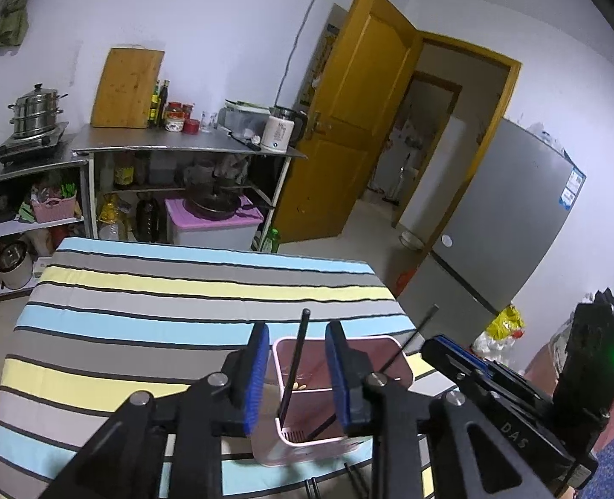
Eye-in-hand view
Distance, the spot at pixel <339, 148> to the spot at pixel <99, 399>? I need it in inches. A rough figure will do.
71 inches
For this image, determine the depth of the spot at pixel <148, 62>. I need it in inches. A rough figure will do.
35 inches
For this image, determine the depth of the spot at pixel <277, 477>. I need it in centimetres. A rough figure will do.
21 centimetres
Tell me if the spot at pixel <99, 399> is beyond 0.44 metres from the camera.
no
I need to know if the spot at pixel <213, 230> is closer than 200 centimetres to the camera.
yes
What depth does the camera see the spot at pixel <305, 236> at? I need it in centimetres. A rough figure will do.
208 centimetres
